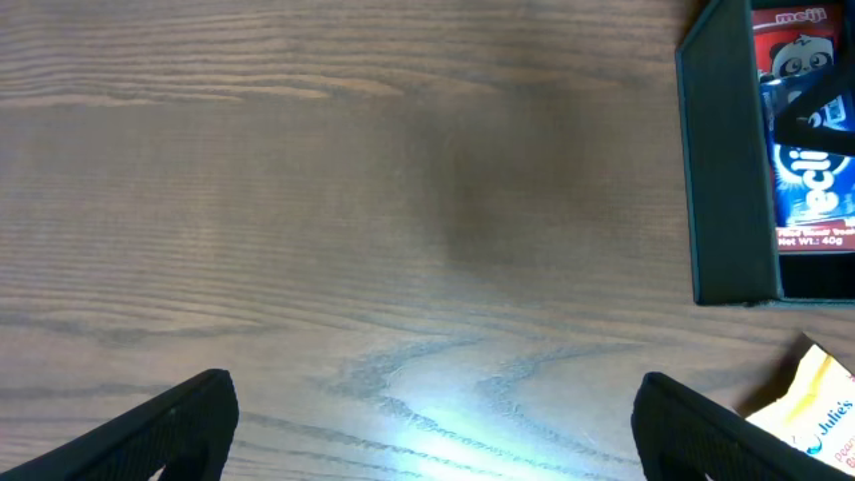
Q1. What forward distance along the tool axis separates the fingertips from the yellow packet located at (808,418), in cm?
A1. 10.7 centimeters

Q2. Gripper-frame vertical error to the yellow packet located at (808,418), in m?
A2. down: 0.128 meters

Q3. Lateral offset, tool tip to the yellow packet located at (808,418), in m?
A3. right: 0.218 meters

